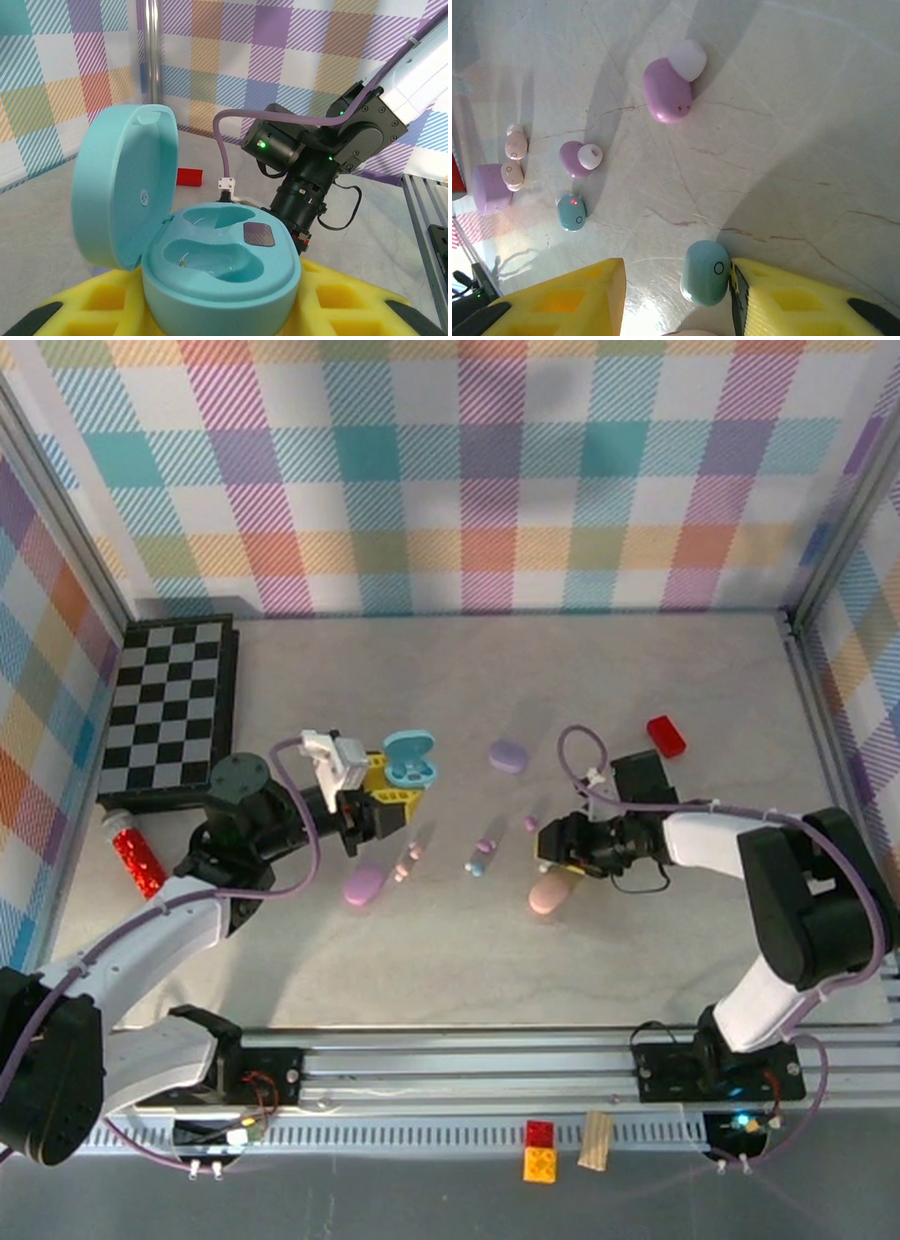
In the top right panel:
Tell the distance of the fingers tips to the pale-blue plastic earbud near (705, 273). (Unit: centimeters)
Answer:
Measured from the fingertips, the pale-blue plastic earbud near (705, 273) is 1.0 cm away.
